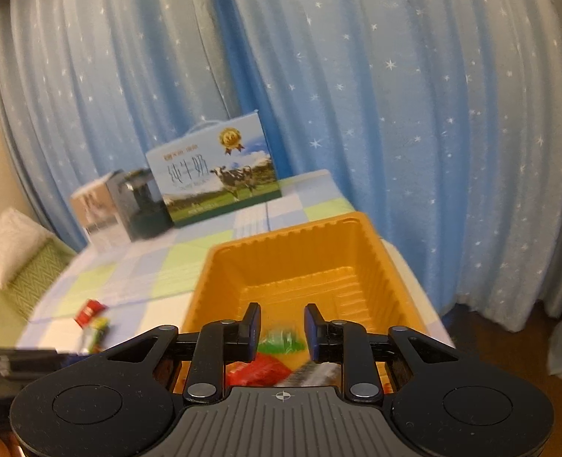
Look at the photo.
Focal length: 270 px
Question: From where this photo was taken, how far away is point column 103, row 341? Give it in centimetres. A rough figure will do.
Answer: Approx. 35 centimetres

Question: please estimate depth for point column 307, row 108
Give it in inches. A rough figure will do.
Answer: Approx. 28 inches

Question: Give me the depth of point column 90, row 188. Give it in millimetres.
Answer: Approx. 592 millimetres

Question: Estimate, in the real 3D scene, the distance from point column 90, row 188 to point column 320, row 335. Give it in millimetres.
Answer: Approx. 722 millimetres

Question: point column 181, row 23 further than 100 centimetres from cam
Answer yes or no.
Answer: No

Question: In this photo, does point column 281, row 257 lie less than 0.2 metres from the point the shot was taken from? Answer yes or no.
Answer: No

